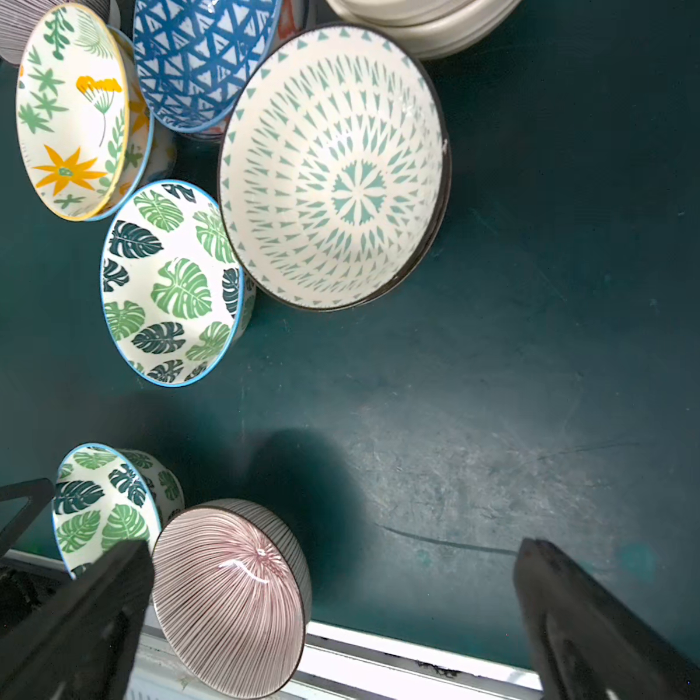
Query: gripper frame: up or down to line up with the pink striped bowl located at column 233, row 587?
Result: down
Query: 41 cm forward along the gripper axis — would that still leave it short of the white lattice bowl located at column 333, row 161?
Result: Nope
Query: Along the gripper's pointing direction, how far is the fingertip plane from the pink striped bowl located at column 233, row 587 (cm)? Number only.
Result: 11.1
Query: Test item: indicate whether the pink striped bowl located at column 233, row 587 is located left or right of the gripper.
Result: left
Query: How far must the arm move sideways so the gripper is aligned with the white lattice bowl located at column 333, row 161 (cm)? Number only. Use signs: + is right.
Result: 0.8
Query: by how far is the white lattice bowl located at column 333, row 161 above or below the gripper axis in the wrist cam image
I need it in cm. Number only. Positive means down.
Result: -7.5
